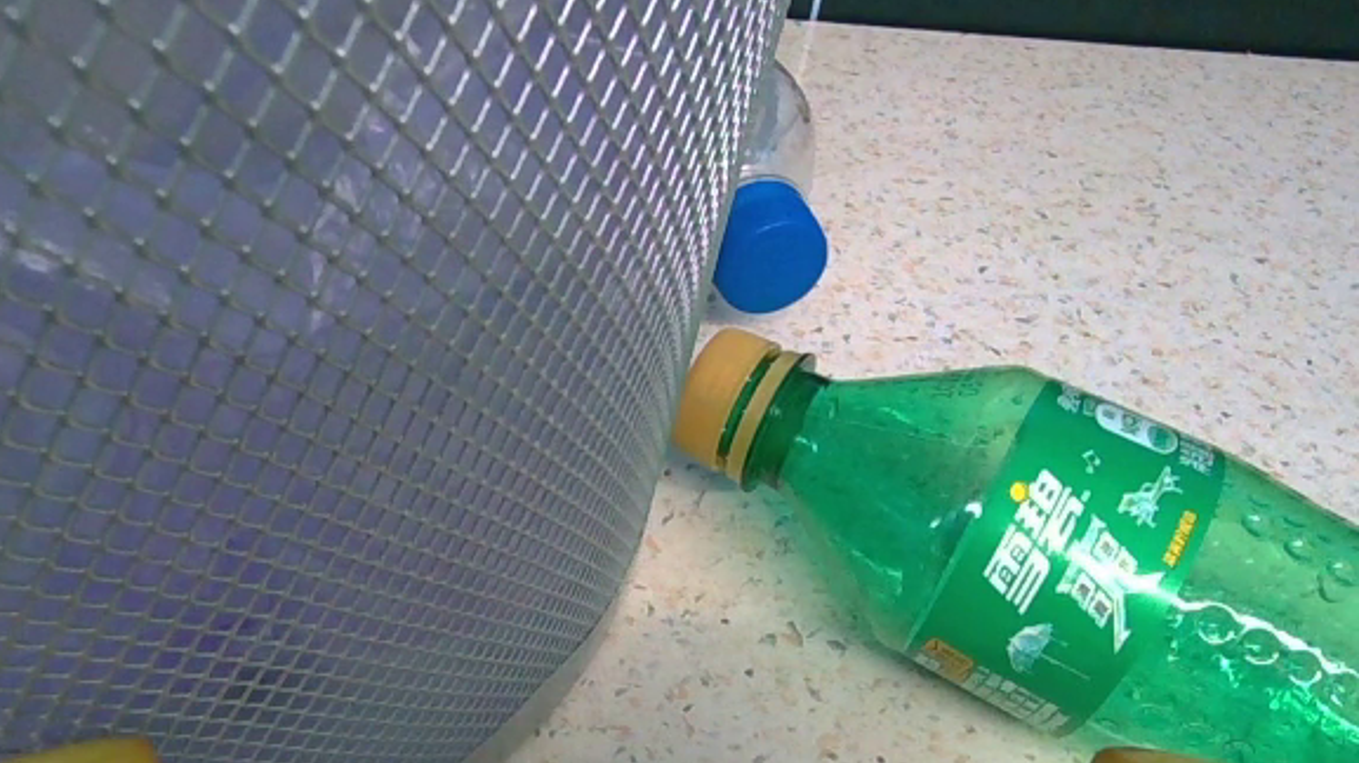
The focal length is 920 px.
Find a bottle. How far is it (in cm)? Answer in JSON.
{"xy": [1063, 554], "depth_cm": 15.0}
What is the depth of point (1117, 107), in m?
0.377
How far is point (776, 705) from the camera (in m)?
0.186
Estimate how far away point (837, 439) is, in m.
0.180
